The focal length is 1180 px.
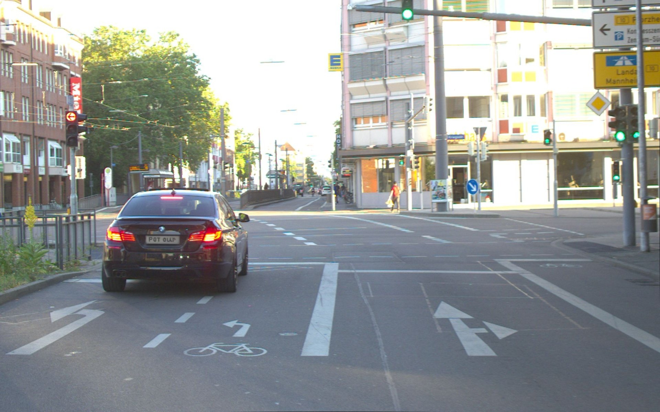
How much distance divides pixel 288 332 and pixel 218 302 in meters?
3.06

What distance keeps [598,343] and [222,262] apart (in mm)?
5856

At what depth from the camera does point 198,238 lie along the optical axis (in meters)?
15.8

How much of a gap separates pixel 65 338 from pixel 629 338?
19.2 ft

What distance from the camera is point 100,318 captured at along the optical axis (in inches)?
549

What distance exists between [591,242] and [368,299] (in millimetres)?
14415

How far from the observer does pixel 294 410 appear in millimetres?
8382

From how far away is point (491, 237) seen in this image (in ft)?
106

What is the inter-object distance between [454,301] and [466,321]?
89.1 inches

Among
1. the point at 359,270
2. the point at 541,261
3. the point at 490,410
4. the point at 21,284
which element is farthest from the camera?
the point at 541,261

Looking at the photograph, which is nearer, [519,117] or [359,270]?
[359,270]

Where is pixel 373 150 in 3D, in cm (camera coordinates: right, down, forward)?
(281, -319, 7296)

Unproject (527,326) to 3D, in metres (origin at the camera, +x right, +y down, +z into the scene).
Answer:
(2.28, 1.41, 13.42)

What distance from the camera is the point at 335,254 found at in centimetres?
2562

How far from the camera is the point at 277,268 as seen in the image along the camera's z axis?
21377 mm

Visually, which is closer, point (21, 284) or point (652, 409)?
point (652, 409)

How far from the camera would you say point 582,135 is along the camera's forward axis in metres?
70.4

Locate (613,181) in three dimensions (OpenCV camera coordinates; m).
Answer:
(17.11, -1.24, 70.57)

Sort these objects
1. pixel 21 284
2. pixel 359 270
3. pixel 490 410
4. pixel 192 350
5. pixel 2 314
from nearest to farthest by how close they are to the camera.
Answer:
1. pixel 490 410
2. pixel 192 350
3. pixel 2 314
4. pixel 21 284
5. pixel 359 270

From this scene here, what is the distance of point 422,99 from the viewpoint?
66.8 metres

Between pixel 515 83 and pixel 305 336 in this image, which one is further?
pixel 515 83

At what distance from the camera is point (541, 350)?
37.6 feet

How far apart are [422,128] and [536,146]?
7309mm
